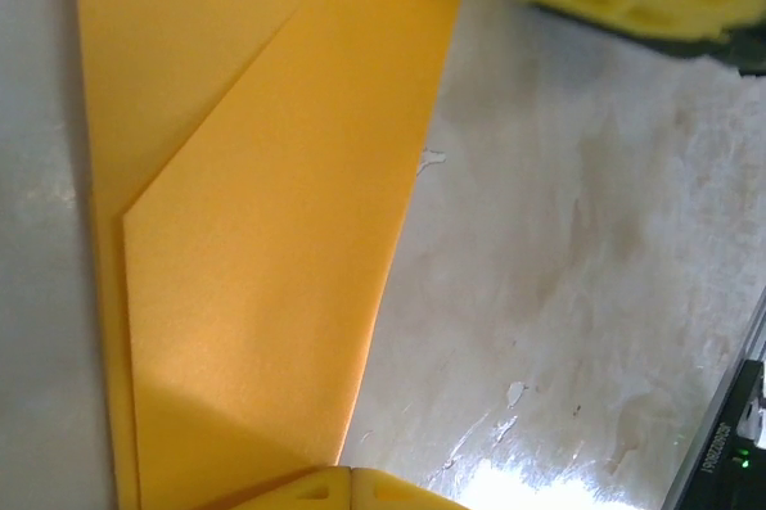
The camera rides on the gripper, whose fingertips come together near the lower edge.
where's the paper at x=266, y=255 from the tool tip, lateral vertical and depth Left: 1.4 cm; up: 4.4 cm; forward: 0.8 cm.
